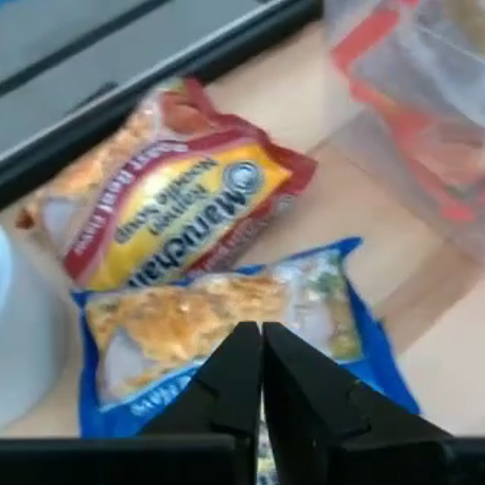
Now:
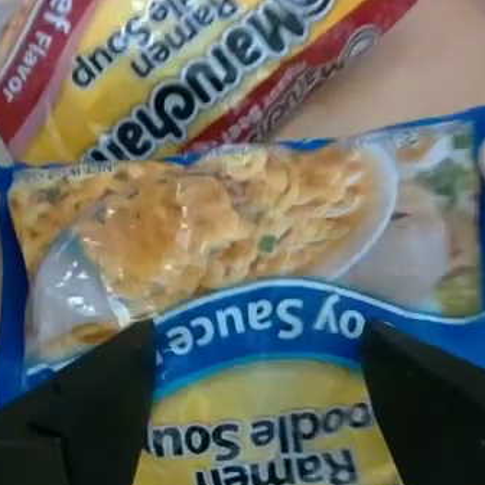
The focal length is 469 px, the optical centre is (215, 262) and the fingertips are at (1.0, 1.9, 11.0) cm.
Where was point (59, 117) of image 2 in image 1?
[108, 262]
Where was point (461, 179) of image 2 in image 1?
[333, 282]
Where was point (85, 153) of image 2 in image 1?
[123, 281]
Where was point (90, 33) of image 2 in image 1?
[124, 214]
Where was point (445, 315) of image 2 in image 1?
[336, 358]
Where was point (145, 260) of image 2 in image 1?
[166, 341]
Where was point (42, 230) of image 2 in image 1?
[107, 327]
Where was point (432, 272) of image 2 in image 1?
[323, 335]
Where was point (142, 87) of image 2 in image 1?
[155, 241]
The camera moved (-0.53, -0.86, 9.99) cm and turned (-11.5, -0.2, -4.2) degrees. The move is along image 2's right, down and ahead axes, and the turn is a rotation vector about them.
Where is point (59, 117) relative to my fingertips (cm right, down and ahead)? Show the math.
In image 1: (108, 262)
Lens distortion: small
With the camera's turn undone = (108, 262) rotated by (11.5, 0.2, 4.2) degrees = (111, 159)
Shift in x = 111 − 59 = 52 px
Pixels from centre = 111 − 215 = -104 px
Depth = (focal length × move right − pixels from centre × move ahead) / shift = (469 × (-0.53) − (-104) × 9.99) / 52 = (-248.57 − (-1038.96)) / 52 = 790.39 / 52 = 15.2 cm
Right of the camera = (x − centre x) × depth / focal length = (59 − 215) × 15.2 / 469 = -5.1 cm
Down from the camera = (y − centre y) × depth / focal length = (117 − 262) × 15.2 / 469 = -4.7 cm
Offset = (right, down, depth) − fingertips = (-5.1, -4.7, 15.2) − (1.0, 1.9, 11.0) = (-6.1, -6.6, 4.2) cm
Would closing now pinch that exact spot? no
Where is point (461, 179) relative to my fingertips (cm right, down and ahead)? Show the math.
In image 1: (333, 282)
Lens distortion: small
With the camera's turn undone = (333, 282) rotated by (11.5, 0.2, 4.2) degrees = (338, 196)
Shift in x = 338 − 461 = -123 px
Pixels from centre = 338 − 215 = 123 px
Depth = (focal length × move right − pixels from centre × move ahead) / shift = (469 × (-0.53) − 123 × 9.99) / (-123) = (-248.57 − 1228.77) / (-123) = -1477.34 / (-123) = 12.0 cm
Right of the camera = (x − centre x) × depth / focal length = (461 − 215) × 12.0 / 469 = 6.3 cm
Down from the camera = (y − centre y) × depth / focal length = (179 − 262) × 12.0 / 469 = -2.1 cm
Offset = (right, down, depth) − fingertips = (6.3, -2.1, 12.0) − (1.0, 1.9, 11.0) = (5.3, -4.0, 1.0) cm
Would closing now pinch that exact spot? no
